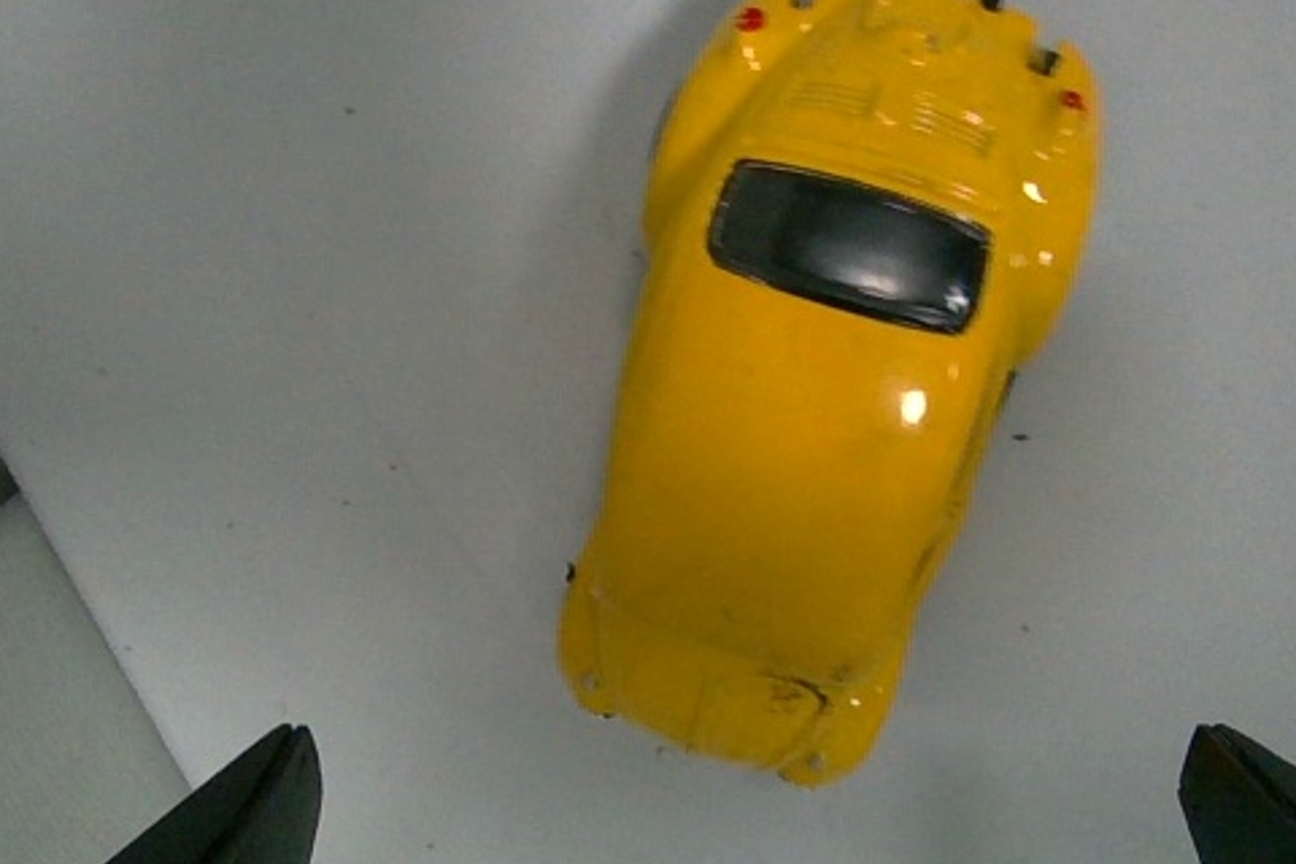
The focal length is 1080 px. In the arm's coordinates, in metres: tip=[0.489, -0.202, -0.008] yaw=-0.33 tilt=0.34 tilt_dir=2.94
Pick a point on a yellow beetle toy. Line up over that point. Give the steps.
Yellow beetle toy: at (824, 384)
Spot straight below the gripper: (772, 627)
Offset right in the image ≈ 0.002 m
Offset up in the image ≈ 0.028 m
Image right, in the arm's axes = (cos(yaw), sin(yaw)) = (cos(-0.33), sin(-0.33)) = (0.946, -0.324)
Image up, in the arm's axes = (-sin(yaw), cos(yaw)) = (0.324, 0.946)
Move = offset right × image right + offset up × image up = 0.002 × (0.946, -0.324) + 0.028 × (0.324, 0.946) = (0.011, 0.026) m
New position = tip + move = (0.489, -0.202) + (0.011, 0.026) = (0.500, -0.176) m
Length of the move = √(0.011² + 0.026²) = 0.028 m
Lined up to begin with (within 0.02 m)? 0.028 ≥ 0.02, so no
